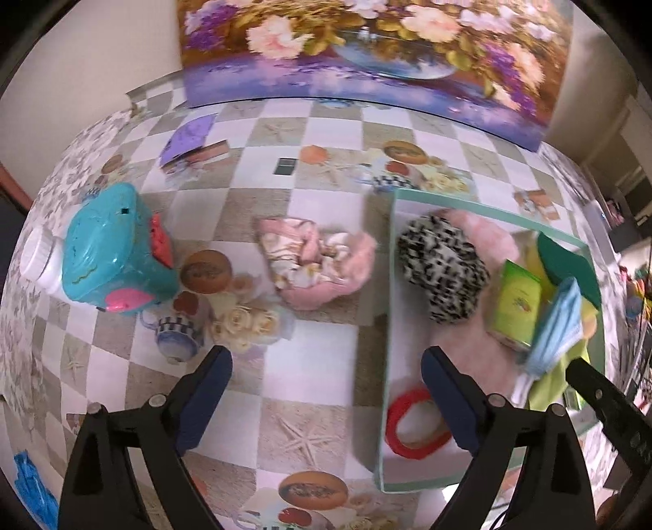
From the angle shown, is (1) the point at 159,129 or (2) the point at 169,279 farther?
(1) the point at 159,129

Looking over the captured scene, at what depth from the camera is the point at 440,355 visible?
99 mm

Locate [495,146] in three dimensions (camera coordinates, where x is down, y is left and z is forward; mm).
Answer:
(-196, -250, 266)

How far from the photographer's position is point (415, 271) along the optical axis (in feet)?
0.535

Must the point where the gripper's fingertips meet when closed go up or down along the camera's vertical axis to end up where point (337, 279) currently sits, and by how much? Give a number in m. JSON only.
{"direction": "up", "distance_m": 0.035}

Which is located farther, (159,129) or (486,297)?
(159,129)

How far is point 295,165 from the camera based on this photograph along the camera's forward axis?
23.7cm

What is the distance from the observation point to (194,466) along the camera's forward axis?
0.464 ft

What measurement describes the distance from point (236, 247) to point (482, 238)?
213 millimetres

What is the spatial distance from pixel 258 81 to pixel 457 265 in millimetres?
345

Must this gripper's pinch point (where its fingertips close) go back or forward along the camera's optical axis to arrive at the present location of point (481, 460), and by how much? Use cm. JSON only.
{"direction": "back", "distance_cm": 8.8}

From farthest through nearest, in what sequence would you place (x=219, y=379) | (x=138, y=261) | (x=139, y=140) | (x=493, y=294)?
1. (x=139, y=140)
2. (x=493, y=294)
3. (x=138, y=261)
4. (x=219, y=379)

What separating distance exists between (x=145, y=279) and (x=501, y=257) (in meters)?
0.288

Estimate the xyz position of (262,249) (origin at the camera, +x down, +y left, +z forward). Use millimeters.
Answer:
(-26, 52, 205)

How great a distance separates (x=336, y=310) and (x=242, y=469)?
14.9 centimetres

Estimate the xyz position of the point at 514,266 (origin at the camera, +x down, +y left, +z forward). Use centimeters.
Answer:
(-1.1, -15.6, 16.3)

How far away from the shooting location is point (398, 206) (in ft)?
0.677

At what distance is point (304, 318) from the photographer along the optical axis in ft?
0.612

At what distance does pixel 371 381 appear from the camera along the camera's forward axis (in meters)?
0.171

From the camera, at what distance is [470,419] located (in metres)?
0.065

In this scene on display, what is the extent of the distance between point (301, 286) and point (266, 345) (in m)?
0.054

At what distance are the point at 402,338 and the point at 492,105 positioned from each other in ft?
1.190

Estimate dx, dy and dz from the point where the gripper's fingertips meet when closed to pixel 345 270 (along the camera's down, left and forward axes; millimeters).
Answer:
(-41, -13, 27)

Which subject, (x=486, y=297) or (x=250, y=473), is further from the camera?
(x=486, y=297)

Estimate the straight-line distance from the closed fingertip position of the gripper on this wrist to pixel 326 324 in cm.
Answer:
5.4

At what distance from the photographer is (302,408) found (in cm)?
16.4

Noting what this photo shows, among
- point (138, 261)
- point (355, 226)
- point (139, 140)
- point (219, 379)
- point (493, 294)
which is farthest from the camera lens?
point (139, 140)
